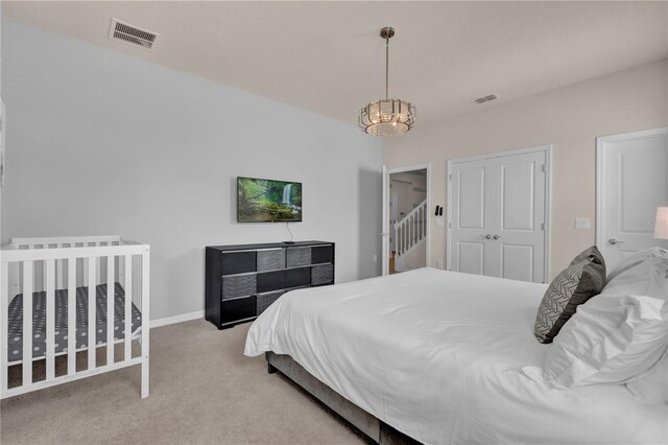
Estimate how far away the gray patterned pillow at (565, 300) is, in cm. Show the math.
Edges: (604, 258), (533, 330)
Real size ≈ 41.3 cm
Size in the image = √((604 − 533)² + (330 − 258)²) = 101 px
Focal length ≈ 320 px
Depth = focal length × real size ÷ size in the image = 320 × 41.3 ÷ 101 = 130.9 cm
